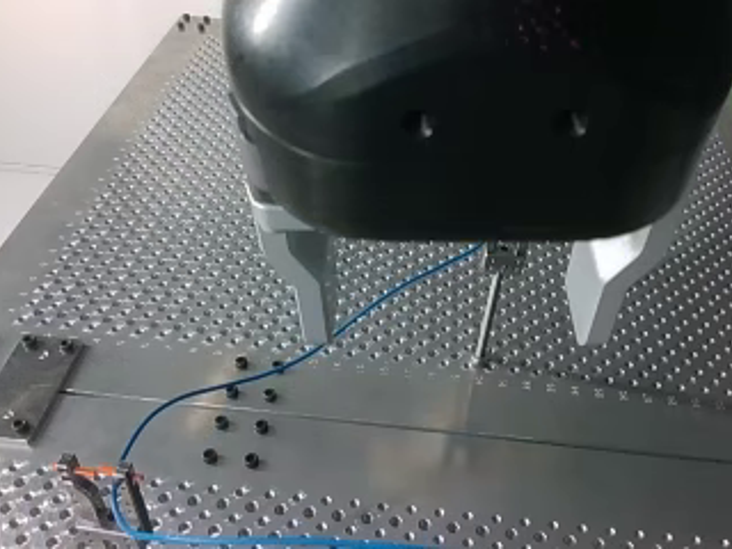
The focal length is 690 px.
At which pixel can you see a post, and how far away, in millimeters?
[490, 314], 551 millimeters

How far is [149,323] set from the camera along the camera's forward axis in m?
0.61

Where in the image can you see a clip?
(504, 257)

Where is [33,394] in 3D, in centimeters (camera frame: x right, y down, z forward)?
(-25.2, 9.2, 54.2)

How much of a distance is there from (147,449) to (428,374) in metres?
0.23

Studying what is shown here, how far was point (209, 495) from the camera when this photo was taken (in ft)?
1.60

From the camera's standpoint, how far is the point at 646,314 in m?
0.64

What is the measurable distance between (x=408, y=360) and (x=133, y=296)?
0.25 meters

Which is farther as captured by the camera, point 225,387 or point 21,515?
point 225,387

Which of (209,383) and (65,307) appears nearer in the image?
(209,383)

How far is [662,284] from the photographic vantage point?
66.9cm

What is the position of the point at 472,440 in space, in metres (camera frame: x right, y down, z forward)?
(0.082, 0.128, 0.527)

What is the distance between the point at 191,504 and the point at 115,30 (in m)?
1.42

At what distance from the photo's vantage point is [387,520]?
1.561 feet

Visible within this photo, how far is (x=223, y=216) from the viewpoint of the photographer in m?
0.72

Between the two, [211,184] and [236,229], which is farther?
[211,184]

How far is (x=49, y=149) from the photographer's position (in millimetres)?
1880

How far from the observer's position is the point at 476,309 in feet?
2.08

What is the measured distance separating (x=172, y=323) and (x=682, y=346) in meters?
0.45
